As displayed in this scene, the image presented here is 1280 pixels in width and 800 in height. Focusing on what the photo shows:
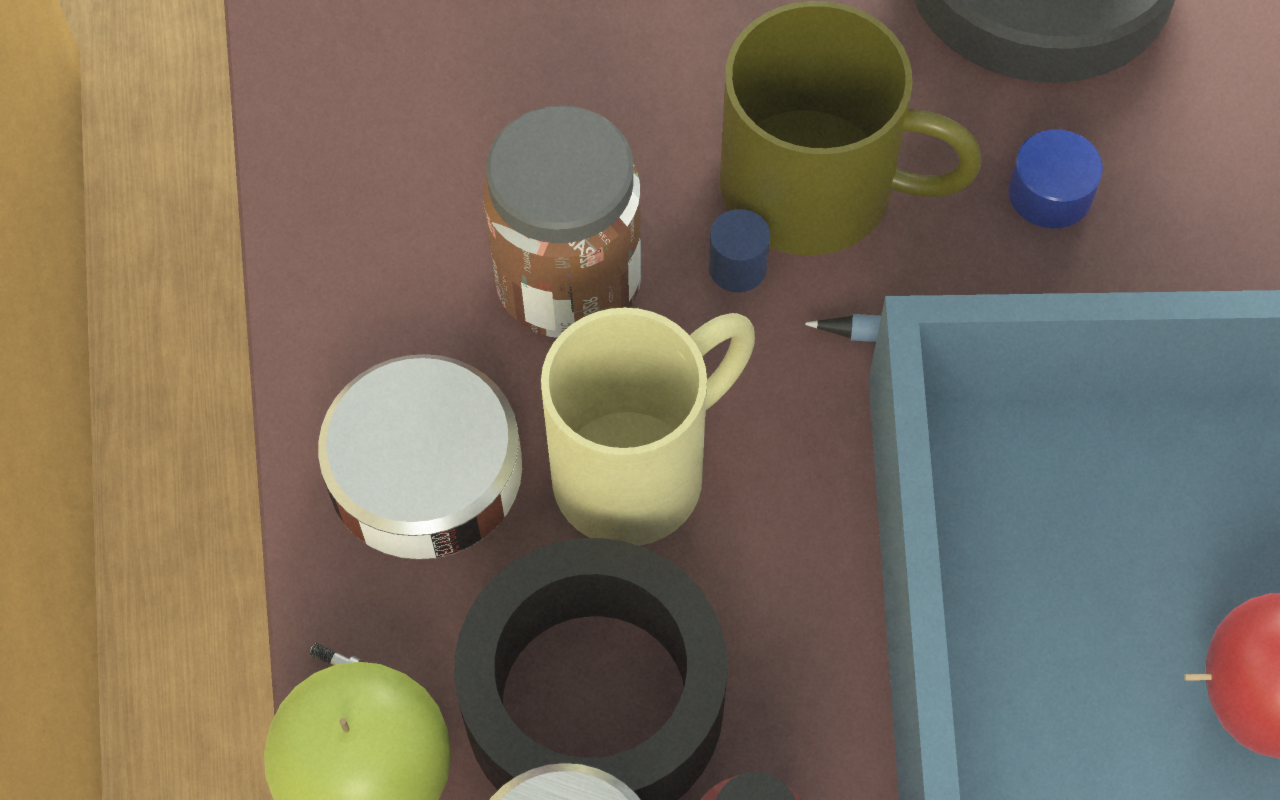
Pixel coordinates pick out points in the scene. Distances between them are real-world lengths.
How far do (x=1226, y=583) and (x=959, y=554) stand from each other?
113 mm

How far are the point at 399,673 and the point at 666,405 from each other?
0.558ft

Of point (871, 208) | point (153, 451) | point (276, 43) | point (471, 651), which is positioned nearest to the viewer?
point (471, 651)

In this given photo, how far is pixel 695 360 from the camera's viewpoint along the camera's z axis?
0.80 m

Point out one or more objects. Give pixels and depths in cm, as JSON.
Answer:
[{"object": "can", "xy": [421, 456], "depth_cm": 84.5}, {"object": "cylinder", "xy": [739, 250], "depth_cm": 89.7}]

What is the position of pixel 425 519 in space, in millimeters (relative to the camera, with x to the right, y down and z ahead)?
(-89, 50, 832)

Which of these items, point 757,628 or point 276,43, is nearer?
point 757,628

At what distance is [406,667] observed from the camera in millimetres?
840

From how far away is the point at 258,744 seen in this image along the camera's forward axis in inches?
62.66

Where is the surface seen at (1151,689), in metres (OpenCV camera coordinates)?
(0.211, 0.120, 0.830)

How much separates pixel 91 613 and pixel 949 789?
1047 mm

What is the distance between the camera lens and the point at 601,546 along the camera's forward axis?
0.81 metres

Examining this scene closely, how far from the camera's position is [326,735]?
758 mm

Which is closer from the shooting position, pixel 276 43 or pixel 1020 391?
pixel 1020 391

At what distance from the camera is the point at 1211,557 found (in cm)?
85.6

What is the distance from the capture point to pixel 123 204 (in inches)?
71.66

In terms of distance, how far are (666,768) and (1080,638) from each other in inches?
7.57

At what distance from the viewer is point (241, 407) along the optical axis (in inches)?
67.97
